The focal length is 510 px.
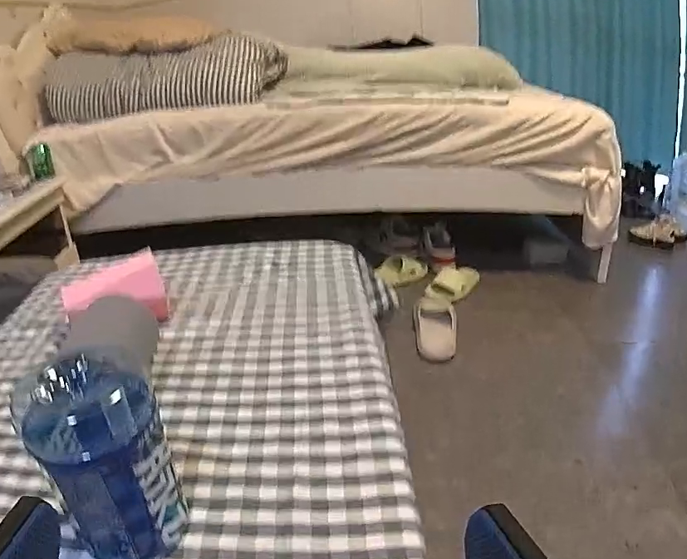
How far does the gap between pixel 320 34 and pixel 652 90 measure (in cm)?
220.8

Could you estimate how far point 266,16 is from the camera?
2.640 meters

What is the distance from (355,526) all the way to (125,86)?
1.714 meters

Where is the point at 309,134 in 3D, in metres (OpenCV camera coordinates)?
(-0.091, -0.435, 1.494)

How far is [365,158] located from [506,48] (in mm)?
1897

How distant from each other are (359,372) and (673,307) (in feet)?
5.436

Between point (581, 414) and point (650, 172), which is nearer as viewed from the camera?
point (581, 414)

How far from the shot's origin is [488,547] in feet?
0.307

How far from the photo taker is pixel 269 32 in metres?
2.677

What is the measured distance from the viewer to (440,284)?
1.581 metres

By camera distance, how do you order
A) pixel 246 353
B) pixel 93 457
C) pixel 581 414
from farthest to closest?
1. pixel 581 414
2. pixel 246 353
3. pixel 93 457

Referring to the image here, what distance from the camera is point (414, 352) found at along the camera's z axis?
130.9 cm

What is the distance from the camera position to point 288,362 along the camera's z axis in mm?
407

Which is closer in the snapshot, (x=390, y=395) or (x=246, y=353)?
(x=390, y=395)

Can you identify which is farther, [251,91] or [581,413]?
[251,91]

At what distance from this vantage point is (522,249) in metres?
1.898

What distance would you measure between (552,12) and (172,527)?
3360 mm

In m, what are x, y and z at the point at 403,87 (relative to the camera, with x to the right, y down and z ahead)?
(0.237, -0.713, 1.811)

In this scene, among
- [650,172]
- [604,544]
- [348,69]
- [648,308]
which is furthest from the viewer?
[650,172]

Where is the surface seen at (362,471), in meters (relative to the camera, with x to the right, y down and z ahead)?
(0.014, 0.116, 0.299)

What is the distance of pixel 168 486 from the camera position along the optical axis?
8.97 inches

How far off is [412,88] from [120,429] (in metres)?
1.804

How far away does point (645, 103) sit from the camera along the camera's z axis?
289.0 centimetres
